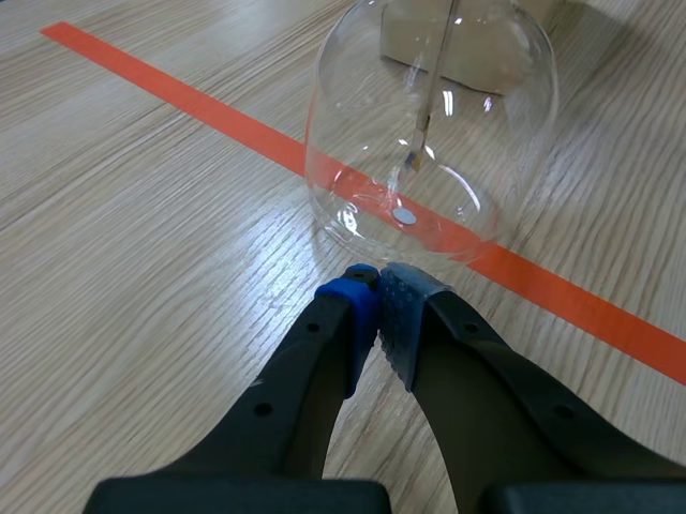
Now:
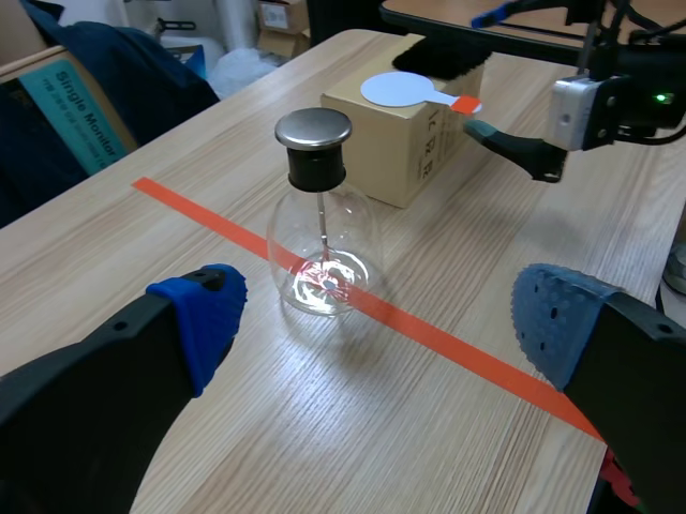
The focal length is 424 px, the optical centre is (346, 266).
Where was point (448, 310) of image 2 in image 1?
[629, 274]
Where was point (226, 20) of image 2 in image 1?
out of view
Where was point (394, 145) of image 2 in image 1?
out of view
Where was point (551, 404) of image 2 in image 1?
out of view
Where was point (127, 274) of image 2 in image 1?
[15, 175]
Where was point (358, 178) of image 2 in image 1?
[437, 42]
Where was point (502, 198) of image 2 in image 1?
[662, 98]
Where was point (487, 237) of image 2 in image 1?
[656, 154]
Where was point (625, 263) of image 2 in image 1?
out of view
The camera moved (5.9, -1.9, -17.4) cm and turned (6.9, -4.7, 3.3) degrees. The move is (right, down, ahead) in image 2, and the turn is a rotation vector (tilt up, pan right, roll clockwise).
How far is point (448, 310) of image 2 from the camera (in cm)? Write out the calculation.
In image 1: (629, 274)
Lens distortion: small
Corrected for the turn = (629, 274) rotated by (-6.9, 4.7, -3.3) degrees = (686, 309)
Disparity in x = 686 - 448 = 238 px
Pixels from centre = 686 - 346 = 340 px
Depth = (focal length * move right - pixels from centre * move ahead) / disparity = (424 * 5.9 - 340 * (-17.4)) / 238 = (2501.6 - (-5916)) / 238 = 8417.6 / 238 = 35.4 cm
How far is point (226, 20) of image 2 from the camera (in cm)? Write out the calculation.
In image 1: out of view, so can't triangulate
Depth by eye ≈ 225.1 cm
